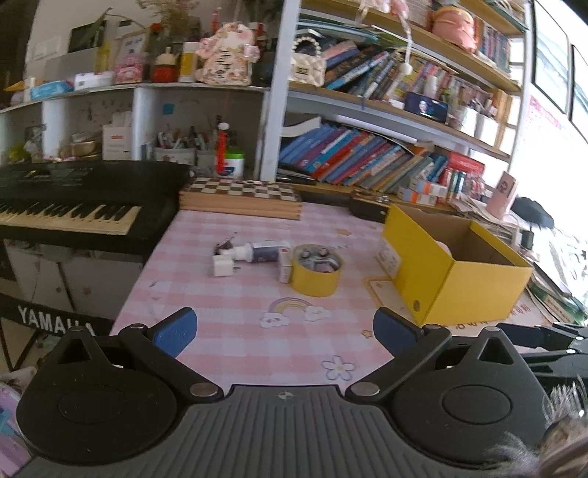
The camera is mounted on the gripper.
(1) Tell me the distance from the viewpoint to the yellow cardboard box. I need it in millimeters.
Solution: 330 millimetres.
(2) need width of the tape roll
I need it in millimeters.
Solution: 70 millimetres.
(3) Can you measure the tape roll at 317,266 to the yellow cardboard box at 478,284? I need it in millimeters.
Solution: 252 millimetres.
